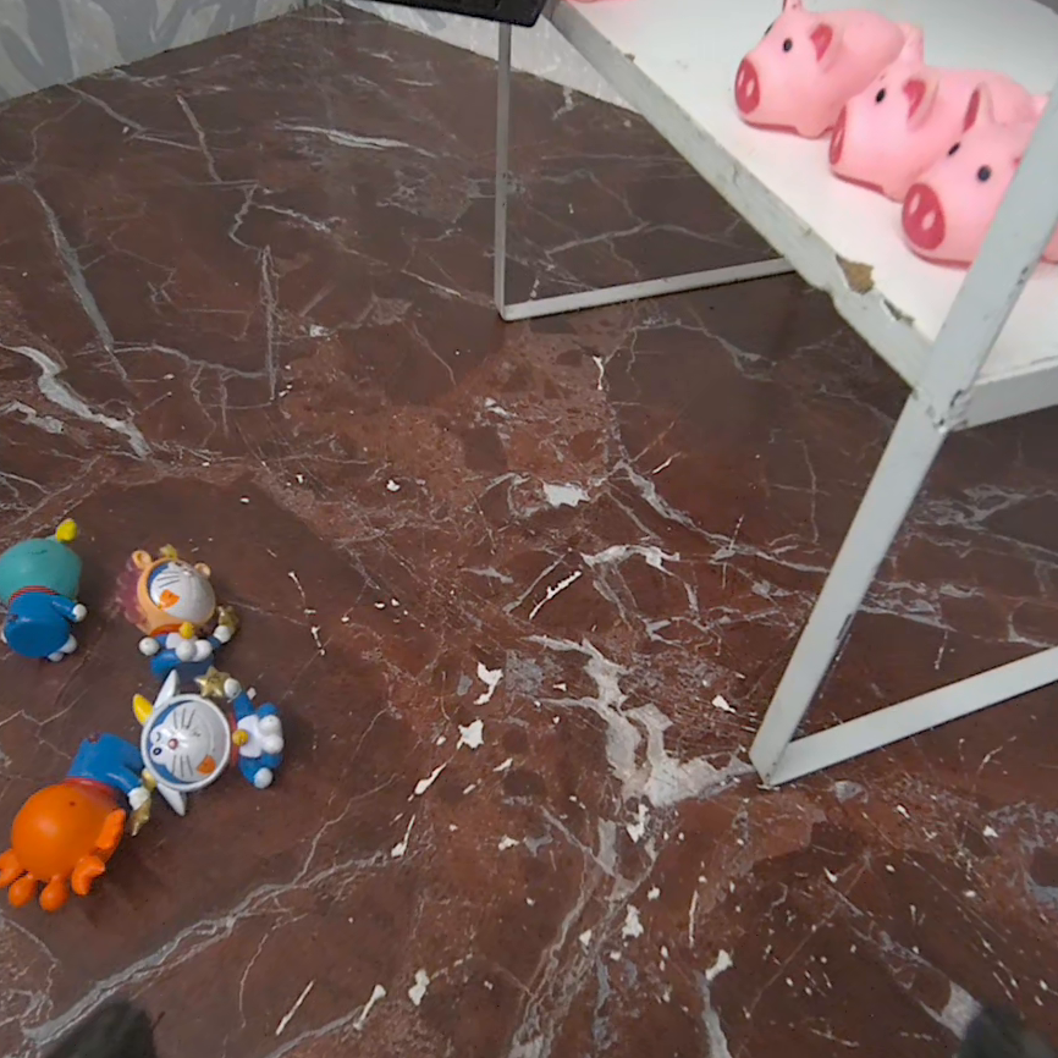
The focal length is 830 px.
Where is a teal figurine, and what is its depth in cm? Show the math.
Position in the image: (39, 573)
Edges: (32, 539), (44, 660)
Apparent size = sqrt((44 - 32)^2 + (660 - 539)^2) = 122 px
Real size ≈ 4.4 cm
Distance from the camera = focal length * real size / apparent size = 830 * 4.4 / 122 = 29.9 cm
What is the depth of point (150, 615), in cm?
29.7
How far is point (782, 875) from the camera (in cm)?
27.3
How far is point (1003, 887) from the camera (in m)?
0.275
